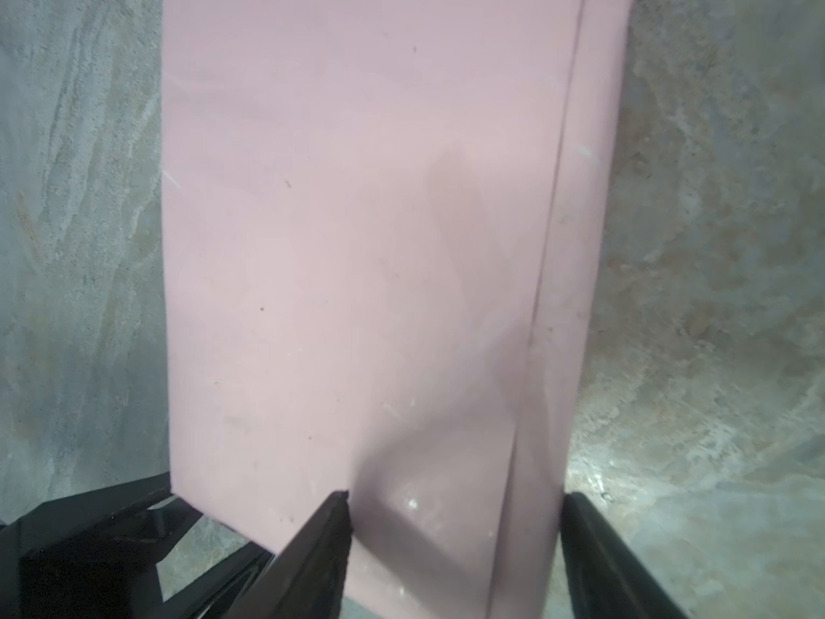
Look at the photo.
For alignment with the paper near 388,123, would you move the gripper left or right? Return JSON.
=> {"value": "left"}
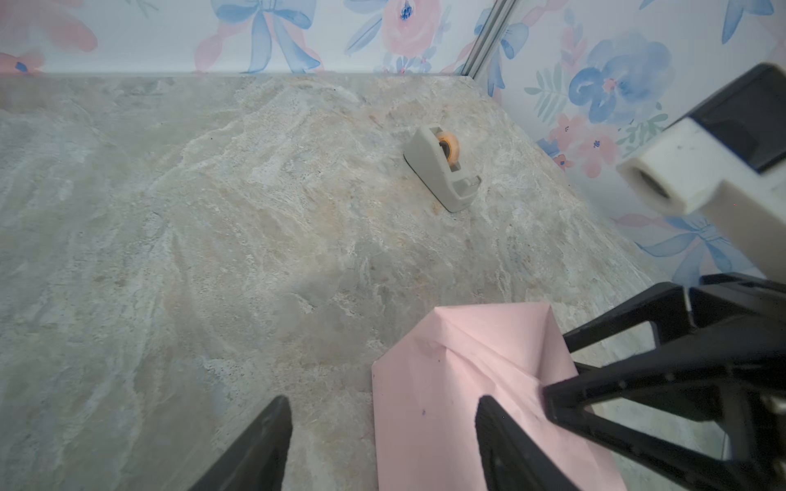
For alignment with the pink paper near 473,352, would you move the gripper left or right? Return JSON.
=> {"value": "right"}
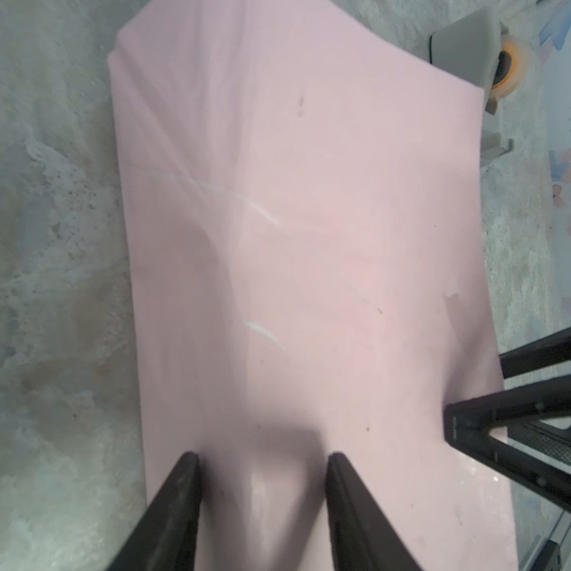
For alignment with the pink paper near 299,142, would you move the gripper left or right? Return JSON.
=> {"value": "right"}
